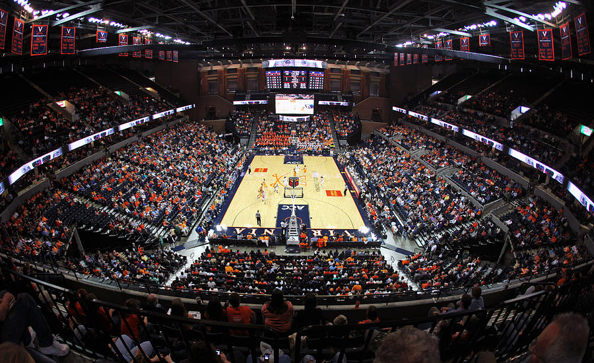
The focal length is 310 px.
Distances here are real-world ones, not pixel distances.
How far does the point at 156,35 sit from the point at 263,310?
95.5 feet

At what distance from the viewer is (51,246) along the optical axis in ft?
46.9

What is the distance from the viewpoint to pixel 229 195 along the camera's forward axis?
2739 cm

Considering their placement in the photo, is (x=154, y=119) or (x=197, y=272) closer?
(x=197, y=272)

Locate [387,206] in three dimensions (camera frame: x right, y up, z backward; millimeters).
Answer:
(7039, -1971, -24297)

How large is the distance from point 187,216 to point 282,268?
9904 millimetres

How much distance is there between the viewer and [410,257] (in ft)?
60.3

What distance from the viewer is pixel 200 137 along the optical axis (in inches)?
1526

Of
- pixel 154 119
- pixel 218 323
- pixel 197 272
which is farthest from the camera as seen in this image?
pixel 154 119

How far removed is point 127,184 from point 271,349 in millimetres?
23495

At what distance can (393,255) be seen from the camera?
18875 mm

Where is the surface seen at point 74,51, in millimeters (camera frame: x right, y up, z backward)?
(-12455, 7252, -17516)

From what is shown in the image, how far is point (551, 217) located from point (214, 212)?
2095 centimetres

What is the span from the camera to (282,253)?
18906 millimetres

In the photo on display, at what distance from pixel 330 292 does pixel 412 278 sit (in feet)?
17.9

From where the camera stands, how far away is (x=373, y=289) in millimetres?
13242

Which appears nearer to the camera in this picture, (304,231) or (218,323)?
(218,323)

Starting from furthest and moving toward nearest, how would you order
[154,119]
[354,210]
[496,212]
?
[154,119]
[354,210]
[496,212]

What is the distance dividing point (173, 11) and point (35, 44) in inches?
274

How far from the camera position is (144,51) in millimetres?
31453

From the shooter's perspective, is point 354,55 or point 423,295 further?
point 354,55

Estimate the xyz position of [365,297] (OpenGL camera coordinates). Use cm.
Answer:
(218, -367, -991)

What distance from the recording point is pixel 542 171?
68.6ft
